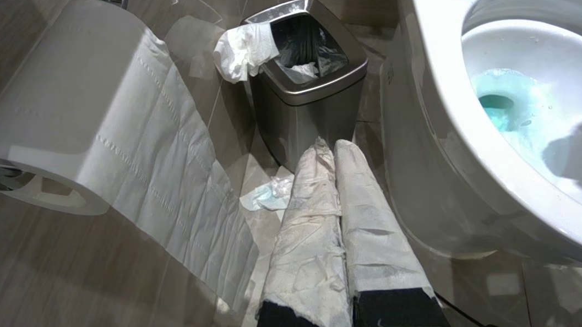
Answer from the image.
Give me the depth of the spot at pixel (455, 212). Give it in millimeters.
587
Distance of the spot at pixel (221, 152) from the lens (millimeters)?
675
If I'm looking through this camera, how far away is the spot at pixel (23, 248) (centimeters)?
24.2
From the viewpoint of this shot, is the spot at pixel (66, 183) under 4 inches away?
nope
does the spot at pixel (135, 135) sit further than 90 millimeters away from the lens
yep
